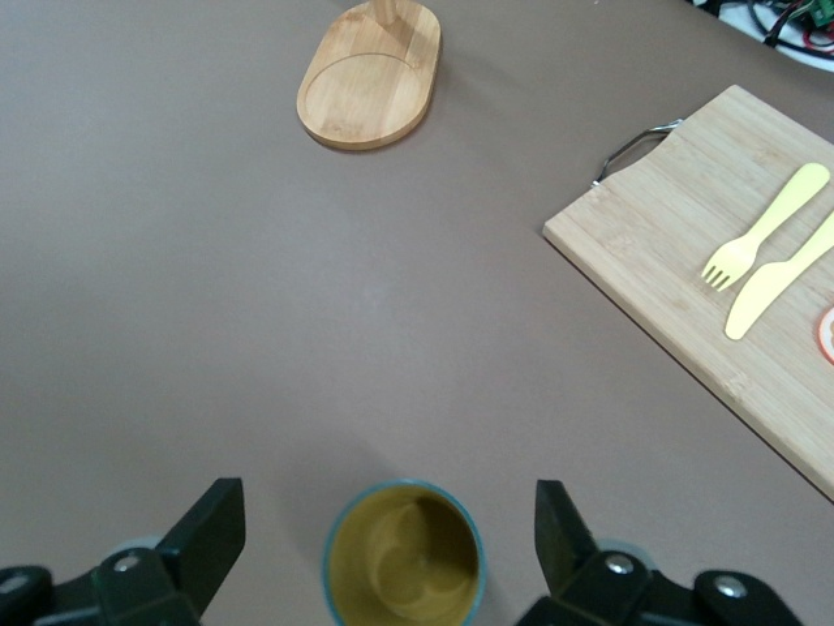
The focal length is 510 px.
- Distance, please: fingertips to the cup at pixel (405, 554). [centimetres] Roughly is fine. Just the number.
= 19
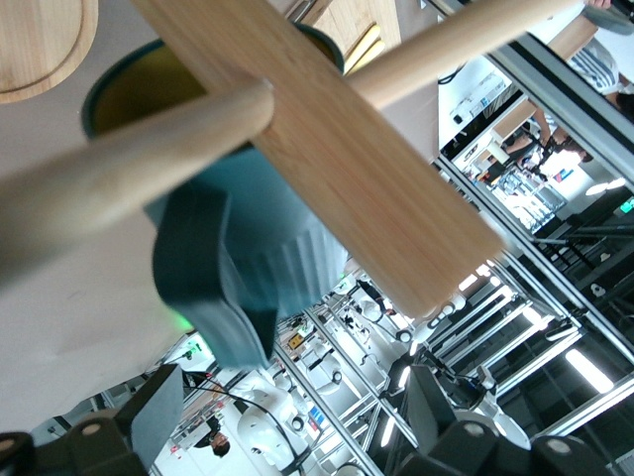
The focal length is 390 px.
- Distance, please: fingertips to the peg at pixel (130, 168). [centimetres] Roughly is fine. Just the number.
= 12
